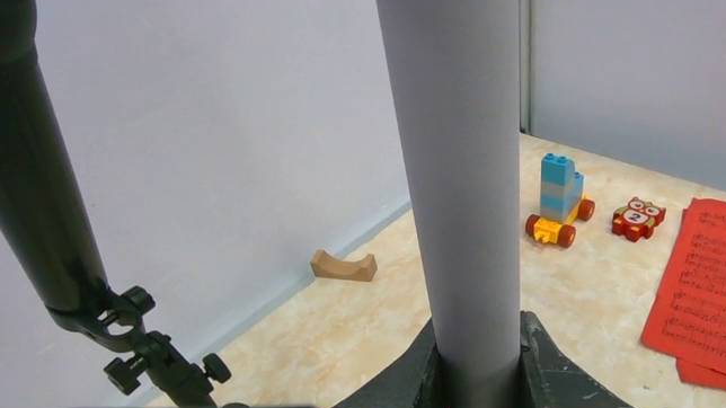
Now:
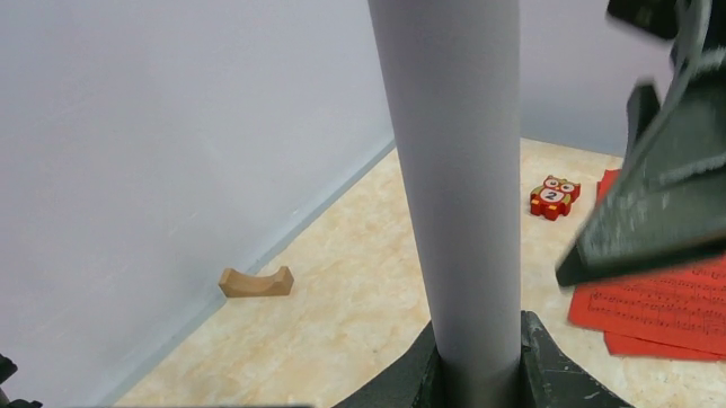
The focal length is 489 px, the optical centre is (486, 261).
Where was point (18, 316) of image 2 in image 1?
[147, 266]
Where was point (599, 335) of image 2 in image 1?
[671, 360]
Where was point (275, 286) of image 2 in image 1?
[360, 272]
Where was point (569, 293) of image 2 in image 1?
[644, 315]
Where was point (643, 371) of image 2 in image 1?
[714, 403]
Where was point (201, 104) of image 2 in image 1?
[319, 96]
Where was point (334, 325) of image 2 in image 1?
[410, 315]
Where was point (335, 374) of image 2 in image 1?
hidden
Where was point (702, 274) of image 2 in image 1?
out of view
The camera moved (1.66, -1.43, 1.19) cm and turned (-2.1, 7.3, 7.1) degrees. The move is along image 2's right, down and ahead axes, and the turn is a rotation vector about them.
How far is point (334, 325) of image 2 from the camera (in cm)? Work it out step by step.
Same point in image 1: (410, 315)
Lens distortion: small
Corrected for the turn = (410, 315) rotated by (2.1, -7.3, -7.1) degrees = (352, 311)
Disparity in x = 352 − 334 = 18 px
Pixels from centre = 352 − 486 = -134 px
Depth = (focal length × move right − pixels from centre × move ahead) ÷ disparity = (489 × 1.66 − (-134) × 1.19) ÷ 18 = (811.74 − (-159.46)) ÷ 18 = 971.2 ÷ 18 = 54.0 cm
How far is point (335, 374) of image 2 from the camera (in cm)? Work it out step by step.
Same point in image 1: hidden, so can't triangulate
Estimated depth ≈ 48.6 cm
